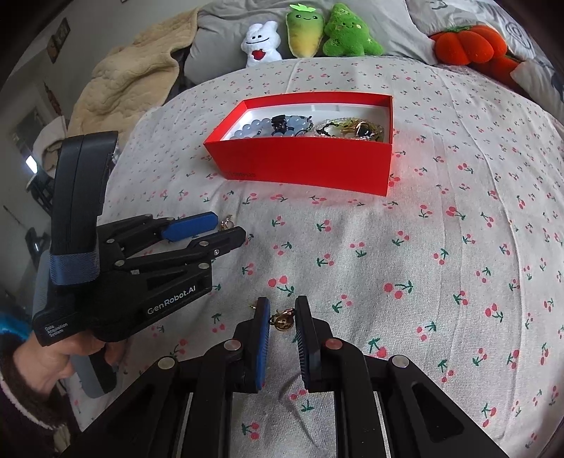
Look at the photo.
Input: Find out if point (243, 365) is farther than 1 inch from the camera
Output: yes
Input: How far is point (256, 195) away from point (243, 365)?
Output: around 6.5 inches
Input: Straight-line distance, point (431, 232) to point (351, 221)?
Output: around 2.5 inches
Input: How far is point (256, 195) from where the picture was taken?
Output: around 8.1 inches
Input: Guess how far point (431, 232) is from the lens.
Output: around 5.3 inches
Input: Looking at this photo, would you say point (315, 101) is nearer to the camera than point (351, 221)?
Output: no
Input: How far back from the lens is point (306, 175)?
Output: around 7.4 inches
Input: Tell me how far into the scene point (238, 183) sits, measured from the camera.
Output: around 8.8 inches
